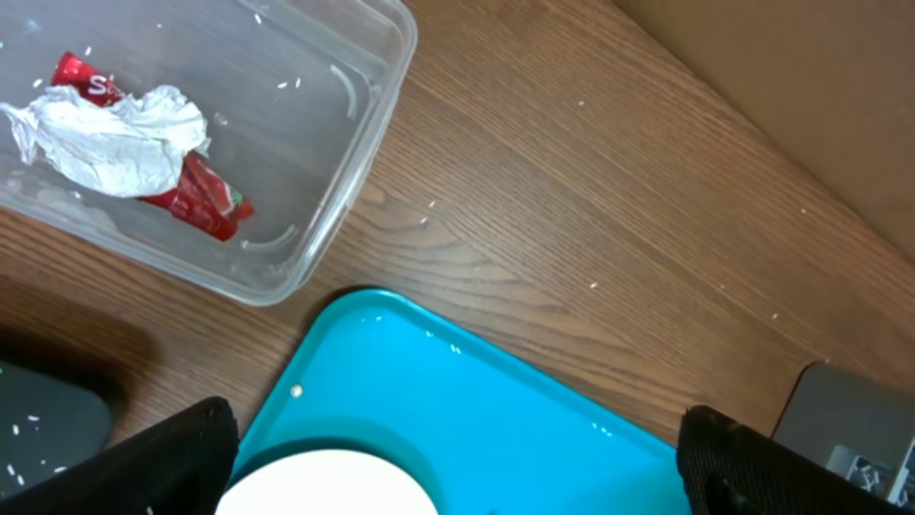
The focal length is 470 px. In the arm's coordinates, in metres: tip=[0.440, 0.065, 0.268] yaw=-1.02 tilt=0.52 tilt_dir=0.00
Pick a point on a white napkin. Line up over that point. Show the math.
White napkin: pixel (123, 136)
Going straight down, the gripper lands at: (355, 296)
Gap right in the picture ≈ -0.135 m
Gap up in the picture ≈ 0.099 m
Picture right, in the arm's axes = (cos(yaw), sin(yaw)) = (cos(-1.02), sin(-1.02)) = (0.523, -0.852)
Picture up, in the arm's axes = (-sin(yaw), cos(yaw)) = (0.852, 0.523)
Move = gap right × picture right + gap up × picture up = -0.135 × (0.523, -0.852) + 0.099 × (0.852, 0.523) = (0.014, 0.167) m
New position = tip + move = (0.440, 0.065) + (0.014, 0.167) = (0.454, 0.232) m
Distance to move = √(0.014² + 0.167²) = 0.168 m
Lined up before moving (within 0.02 m)? 0.168 ≥ 0.02, so no
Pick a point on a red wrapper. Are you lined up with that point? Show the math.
Red wrapper: pixel (208, 200)
Going straight down, the gripper lands at: (355, 296)
Gap right in the picture ≈ -0.096 m
Gap up in the picture ≈ 0.066 m
Picture right, in the arm's axes = (cos(yaw), sin(yaw)) = (cos(-1.02), sin(-1.02)) = (0.523, -0.852)
Picture up, in the arm's axes = (-sin(yaw), cos(yaw)) = (0.852, 0.523)
Move = gap right × picture right + gap up × picture up = -0.096 × (0.523, -0.852) + 0.066 × (0.852, 0.523) = (0.006, 0.116) m
New position = tip + move = (0.440, 0.065) + (0.006, 0.116) = (0.446, 0.181) m
Distance to move = √(0.006² + 0.116²) = 0.116 m
Lined up (within 0.02 m)? 0.116 ≥ 0.02, so no
